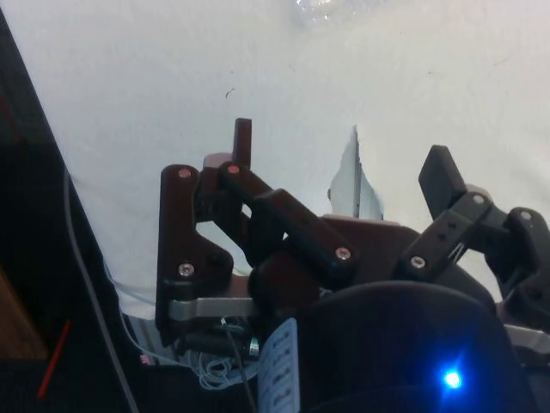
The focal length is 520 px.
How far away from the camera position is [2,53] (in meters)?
1.464

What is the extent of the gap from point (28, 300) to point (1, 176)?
535mm

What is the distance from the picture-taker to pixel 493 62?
0.569 meters

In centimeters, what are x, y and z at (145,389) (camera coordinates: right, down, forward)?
(-24.5, 32.5, 98.6)

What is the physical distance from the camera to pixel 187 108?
0.622 meters

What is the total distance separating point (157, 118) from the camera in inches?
24.90

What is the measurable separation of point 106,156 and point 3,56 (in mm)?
1031

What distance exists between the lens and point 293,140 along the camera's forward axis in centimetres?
64.5

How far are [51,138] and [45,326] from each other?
2.490ft

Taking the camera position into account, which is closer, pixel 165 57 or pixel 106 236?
pixel 165 57

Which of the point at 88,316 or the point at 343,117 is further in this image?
the point at 88,316

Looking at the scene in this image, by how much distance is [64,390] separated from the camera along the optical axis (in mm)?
998

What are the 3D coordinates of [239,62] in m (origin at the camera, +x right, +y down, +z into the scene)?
(-0.041, -0.170, 0.581)

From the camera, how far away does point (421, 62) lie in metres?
0.573

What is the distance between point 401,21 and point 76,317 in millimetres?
900

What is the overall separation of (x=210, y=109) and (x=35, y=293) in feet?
2.509

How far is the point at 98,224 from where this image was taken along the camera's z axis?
2.477 feet

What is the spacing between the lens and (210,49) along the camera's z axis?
1.878ft

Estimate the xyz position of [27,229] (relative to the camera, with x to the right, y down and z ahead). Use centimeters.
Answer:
(-63.2, 3.4, 133.6)

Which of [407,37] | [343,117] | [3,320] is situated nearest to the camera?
[407,37]

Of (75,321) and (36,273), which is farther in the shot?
(36,273)

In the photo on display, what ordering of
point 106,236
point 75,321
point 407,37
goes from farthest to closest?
point 75,321, point 106,236, point 407,37

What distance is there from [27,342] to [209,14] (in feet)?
2.487
